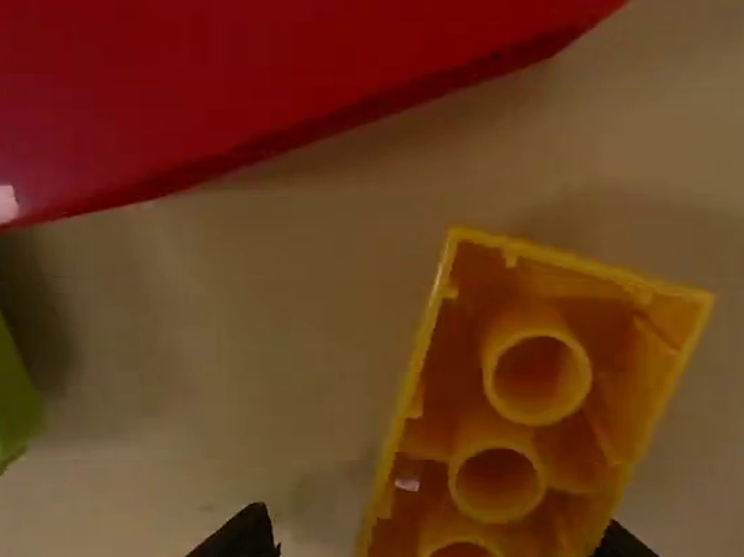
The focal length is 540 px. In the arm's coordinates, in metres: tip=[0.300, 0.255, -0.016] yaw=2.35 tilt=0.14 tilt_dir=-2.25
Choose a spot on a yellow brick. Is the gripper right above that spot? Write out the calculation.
Yellow brick: pixel (499, 486)
Going straight down, the gripper lands at: (415, 527)
Offset right in the picture ≈ 0.012 m
Offset up in the picture ≈ 0.016 m
Picture right, in the arm's axes = (cos(yaw), sin(yaw)) = (cos(2.35), sin(2.35)) = (-0.703, 0.711)
Picture up, in the arm's axes = (-sin(yaw), cos(yaw)) = (-0.711, -0.703)
Move = offset right · picture right + offset up · picture up = 0.012 · (-0.703, 0.711) + 0.016 · (-0.711, -0.703) = (-0.020, -0.003) m
New position = tip + move = (0.300, 0.255) + (-0.020, -0.003) = (0.280, 0.252) m
Distance to move = √((-0.020)² + (-0.003)²) = 0.02022 m
Lined up (within 0.02 m)? 0.02022 ≥ 0.02, so no
